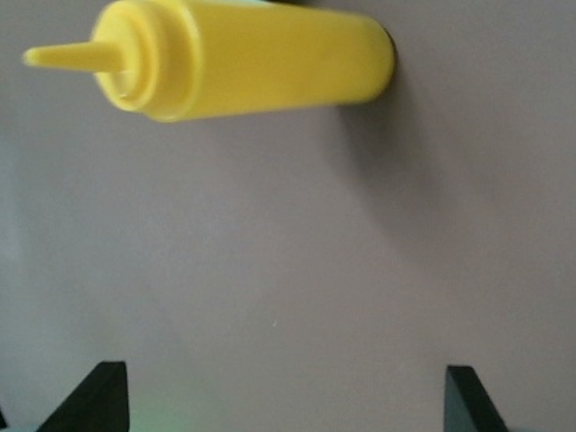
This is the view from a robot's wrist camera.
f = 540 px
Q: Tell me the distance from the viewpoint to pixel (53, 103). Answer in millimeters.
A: 518
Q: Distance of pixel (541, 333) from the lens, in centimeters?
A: 26.0
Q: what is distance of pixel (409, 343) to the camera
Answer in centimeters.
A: 31.2
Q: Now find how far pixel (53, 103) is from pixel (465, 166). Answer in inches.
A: 16.0
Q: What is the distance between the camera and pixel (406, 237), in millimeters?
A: 298
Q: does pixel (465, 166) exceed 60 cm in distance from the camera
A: no
